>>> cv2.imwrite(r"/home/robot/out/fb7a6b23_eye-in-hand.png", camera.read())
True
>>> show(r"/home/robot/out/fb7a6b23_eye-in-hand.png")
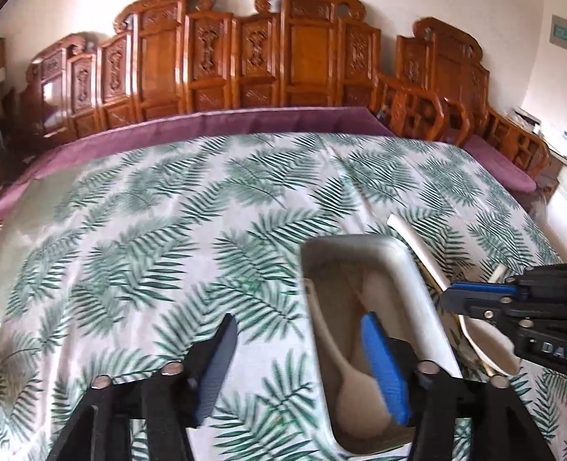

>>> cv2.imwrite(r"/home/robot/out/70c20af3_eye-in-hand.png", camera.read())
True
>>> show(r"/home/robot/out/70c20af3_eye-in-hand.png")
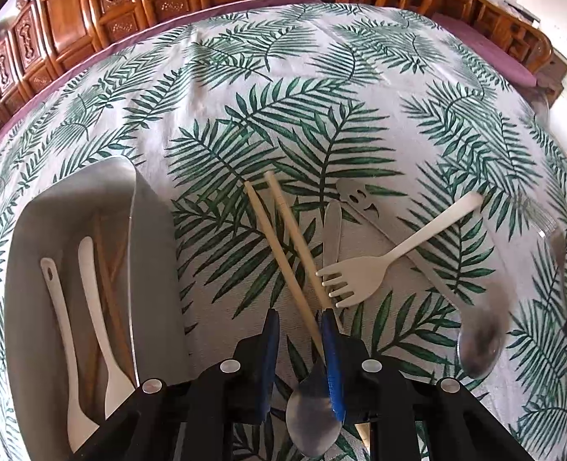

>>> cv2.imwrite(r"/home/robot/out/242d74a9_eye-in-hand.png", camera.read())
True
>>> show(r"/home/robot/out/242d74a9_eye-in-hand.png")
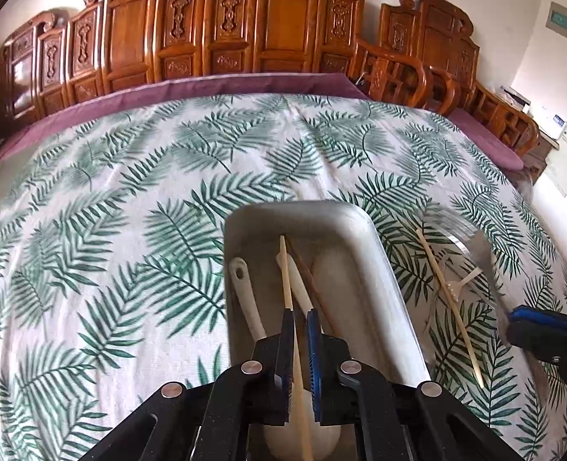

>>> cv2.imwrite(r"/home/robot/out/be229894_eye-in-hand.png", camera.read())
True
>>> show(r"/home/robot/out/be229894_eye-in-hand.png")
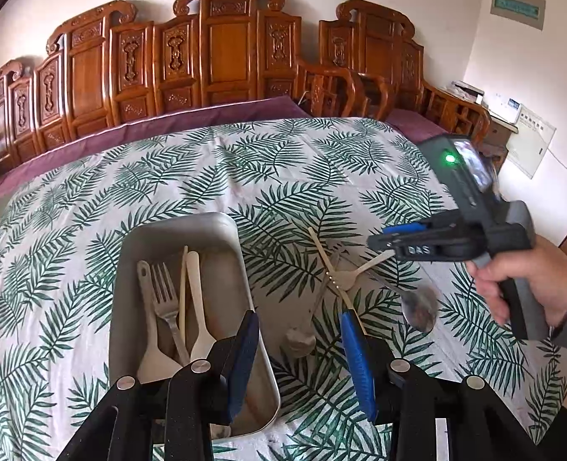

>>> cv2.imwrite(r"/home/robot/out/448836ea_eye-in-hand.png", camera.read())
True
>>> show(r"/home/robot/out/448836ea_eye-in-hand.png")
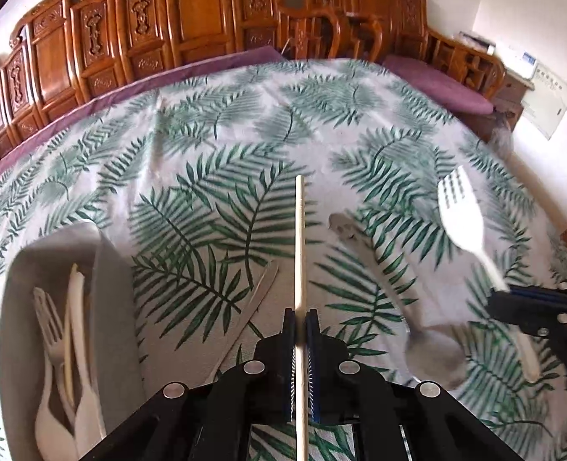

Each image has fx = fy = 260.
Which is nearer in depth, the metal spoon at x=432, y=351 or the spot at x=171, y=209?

Measured from the camera, the closer of the metal spoon at x=432, y=351 and the spot at x=171, y=209 is the metal spoon at x=432, y=351.

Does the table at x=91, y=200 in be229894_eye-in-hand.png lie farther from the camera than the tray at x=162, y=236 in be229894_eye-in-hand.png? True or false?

True

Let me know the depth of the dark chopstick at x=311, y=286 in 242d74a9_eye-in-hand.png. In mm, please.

The dark chopstick at x=311, y=286 in 242d74a9_eye-in-hand.png has a depth from the camera of 215 mm.

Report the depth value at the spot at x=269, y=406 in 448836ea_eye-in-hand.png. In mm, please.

From where the picture was taken, the spot at x=269, y=406 in 448836ea_eye-in-hand.png is about 63 mm away.

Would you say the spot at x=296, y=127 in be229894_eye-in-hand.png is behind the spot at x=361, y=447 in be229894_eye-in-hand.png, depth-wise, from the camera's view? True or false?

True

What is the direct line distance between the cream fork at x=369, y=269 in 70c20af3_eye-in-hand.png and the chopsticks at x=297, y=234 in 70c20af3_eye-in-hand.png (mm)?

The distance of the cream fork at x=369, y=269 in 70c20af3_eye-in-hand.png from the chopsticks at x=297, y=234 in 70c20af3_eye-in-hand.png is about 45 mm.

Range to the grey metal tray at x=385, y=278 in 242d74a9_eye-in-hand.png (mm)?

The distance between the camera and the grey metal tray at x=385, y=278 in 242d74a9_eye-in-hand.png comes out to 181 mm.

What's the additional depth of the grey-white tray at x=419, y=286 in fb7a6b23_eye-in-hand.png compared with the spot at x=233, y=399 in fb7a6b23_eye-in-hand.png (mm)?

The front-to-back separation from the spot at x=233, y=399 in fb7a6b23_eye-in-hand.png back to the grey-white tray at x=419, y=286 in fb7a6b23_eye-in-hand.png is 35 mm.

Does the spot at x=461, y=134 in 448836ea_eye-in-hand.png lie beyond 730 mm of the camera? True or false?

False

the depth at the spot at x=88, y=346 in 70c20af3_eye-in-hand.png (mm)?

The distance between the lens and the spot at x=88, y=346 in 70c20af3_eye-in-hand.png is 122 mm.

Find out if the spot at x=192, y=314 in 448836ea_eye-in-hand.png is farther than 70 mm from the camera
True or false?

True

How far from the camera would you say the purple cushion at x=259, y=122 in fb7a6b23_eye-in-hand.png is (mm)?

Along the camera's viewing axis, the purple cushion at x=259, y=122 in fb7a6b23_eye-in-hand.png is 923 mm out.

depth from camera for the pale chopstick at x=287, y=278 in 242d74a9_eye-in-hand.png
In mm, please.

The z-distance from the camera to the pale chopstick at x=287, y=278 in 242d74a9_eye-in-hand.png is 212 mm.

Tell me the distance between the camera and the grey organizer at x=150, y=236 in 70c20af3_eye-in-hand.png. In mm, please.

Seen from the camera, the grey organizer at x=150, y=236 in 70c20af3_eye-in-hand.png lies at a depth of 115 mm.

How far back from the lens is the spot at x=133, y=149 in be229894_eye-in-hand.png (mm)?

The photo places the spot at x=133, y=149 in be229894_eye-in-hand.png at a depth of 494 mm.

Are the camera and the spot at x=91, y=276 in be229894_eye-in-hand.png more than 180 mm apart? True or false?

True

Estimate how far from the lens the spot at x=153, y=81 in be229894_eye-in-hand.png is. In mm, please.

The spot at x=153, y=81 in be229894_eye-in-hand.png lies at roughly 927 mm from the camera.

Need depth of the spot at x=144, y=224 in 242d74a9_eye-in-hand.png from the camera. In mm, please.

The depth of the spot at x=144, y=224 in 242d74a9_eye-in-hand.png is 253 mm.

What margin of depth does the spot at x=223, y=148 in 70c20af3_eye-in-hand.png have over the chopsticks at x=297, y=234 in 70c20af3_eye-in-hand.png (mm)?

From the viewpoint, the spot at x=223, y=148 in 70c20af3_eye-in-hand.png is farther than the chopsticks at x=297, y=234 in 70c20af3_eye-in-hand.png by approximately 34 mm.

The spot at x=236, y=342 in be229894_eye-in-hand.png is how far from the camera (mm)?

The spot at x=236, y=342 in be229894_eye-in-hand.png sits 95 mm from the camera.

